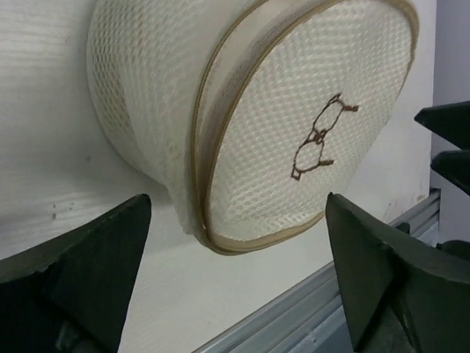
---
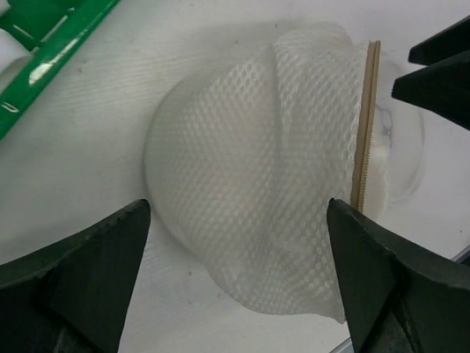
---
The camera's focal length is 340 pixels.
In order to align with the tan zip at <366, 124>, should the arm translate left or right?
Right
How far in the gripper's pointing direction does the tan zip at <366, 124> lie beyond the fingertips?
29mm
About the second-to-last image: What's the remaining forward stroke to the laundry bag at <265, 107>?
31mm
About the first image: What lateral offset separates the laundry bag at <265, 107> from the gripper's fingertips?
Right by 10mm
